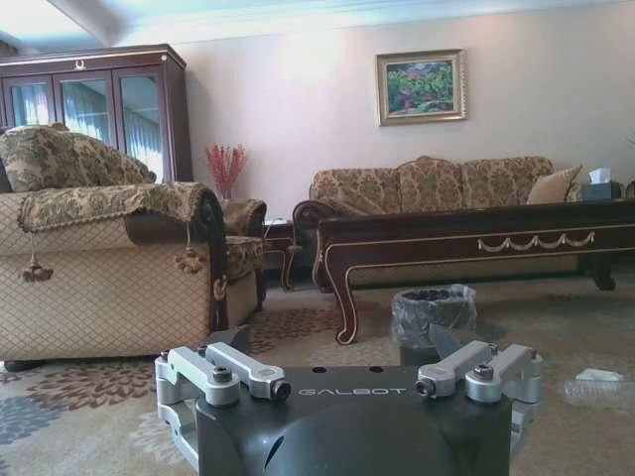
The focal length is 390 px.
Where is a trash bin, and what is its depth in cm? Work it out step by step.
Location: (446, 306)
Edge pixels: (392, 329), (475, 320)
Size in the image = √((475 - 392)² + (329 - 320)²) = 83 px
Physical size ≈ 21.9 cm
Distance = focal length × physical size / size in the image = 390 × 21.9 / 83 = 102.9 cm
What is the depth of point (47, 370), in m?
1.434
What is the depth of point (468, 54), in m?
3.466
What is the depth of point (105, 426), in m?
0.990
